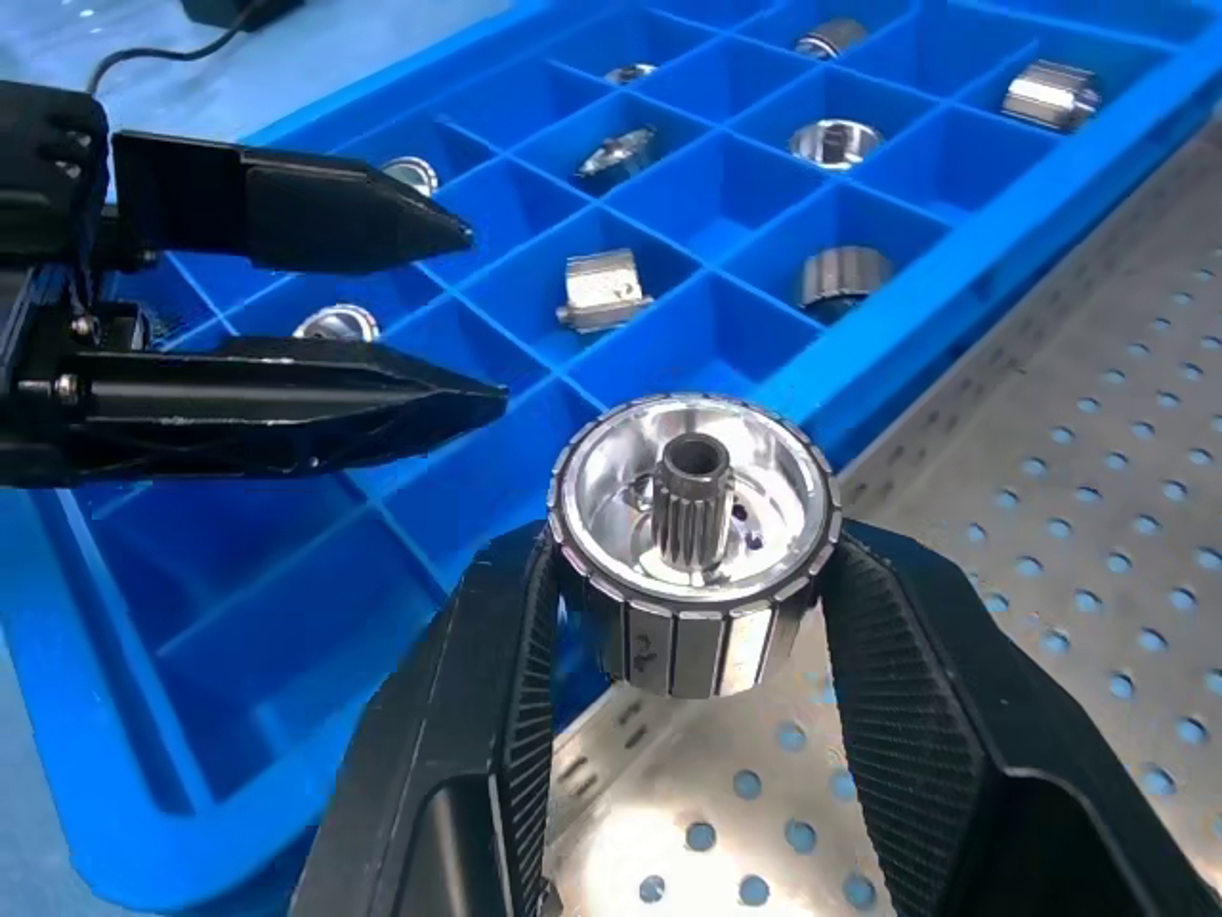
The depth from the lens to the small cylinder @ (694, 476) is 8.6 cm.
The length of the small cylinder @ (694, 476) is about 1.6 cm.
